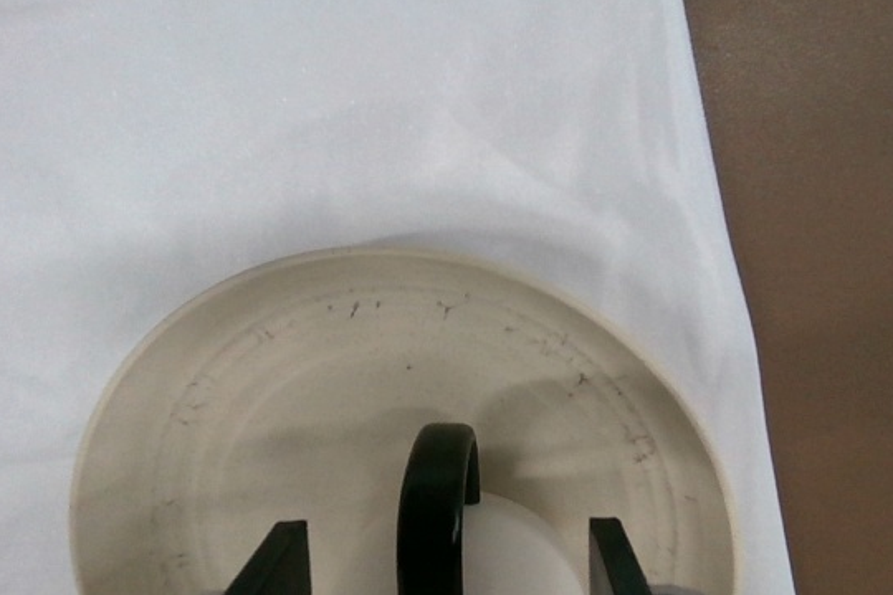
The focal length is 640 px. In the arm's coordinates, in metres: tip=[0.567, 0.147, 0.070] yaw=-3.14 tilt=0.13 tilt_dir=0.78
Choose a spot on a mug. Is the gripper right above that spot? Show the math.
Mug: pixel (518, 574)
Going straight down, the gripper lands at: (448, 542)
Gap right in the picture ≈ 0.017 m
Gap up in the picture ≈ -0.020 m
Picture right, in the arm's axes = (cos(yaw), sin(yaw)) = (cos(-3.14), sin(-3.14)) = (-1.000, -0.002)
Picture up, in the arm's axes = (-sin(yaw), cos(yaw)) = (0.002, -1.000)
Move = gap right × picture right + gap up × picture up = 0.017 × (-1.000, -0.002) + (-0.020) × (0.002, -1.000) = (-0.017, 0.020) m
New position = tip + move = (0.567, 0.147) + (-0.017, 0.020) = (0.550, 0.167) m
Length of the move = √((-0.017)² + 0.020²) = 0.026 m
Lined up (within 0.02 m)? 0.026 ≥ 0.02, so no
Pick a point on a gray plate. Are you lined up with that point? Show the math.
Gray plate: pixel (288, 372)
Going straight down, the gripper lands at: (448, 542)
Gap right in the picture ≈ -0.064 m
Gap up in the picture ≈ 0.025 m
Picture right, in the arm's axes = (cos(yaw), sin(yaw)) = (cos(-3.14), sin(-3.14)) = (-1.000, -0.002)
Picture up, in the arm's axes = (-sin(yaw), cos(yaw)) = (0.002, -1.000)
Move = gap right × picture right + gap up × picture up = -0.064 × (-1.000, -0.002) + 0.025 × (0.002, -1.000) = (0.064, -0.025) m
New position = tip + move = (0.567, 0.147) + (0.064, -0.025) = (0.631, 0.122) m
Length of the move = √(0.064² + (-0.025)²) = 0.069 m
Lined up (within 0.02 m)? 0.069 ≥ 0.02, so no
